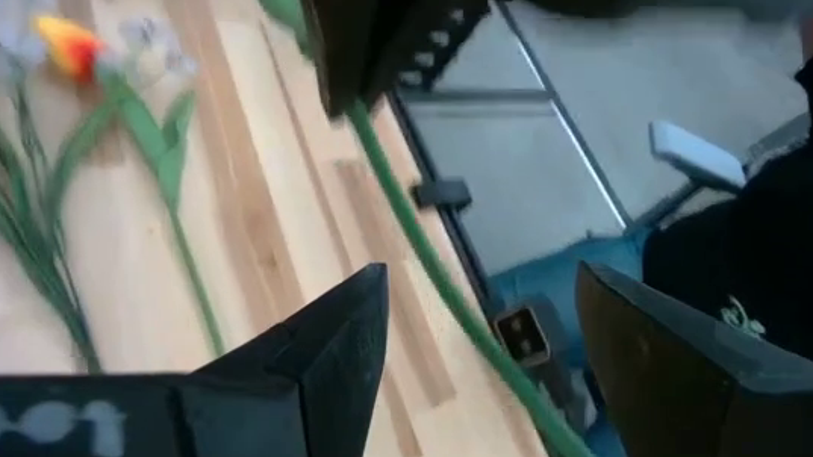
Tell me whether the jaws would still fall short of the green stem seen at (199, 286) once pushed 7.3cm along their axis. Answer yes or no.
Yes

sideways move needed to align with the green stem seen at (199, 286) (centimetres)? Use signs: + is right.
-16.9

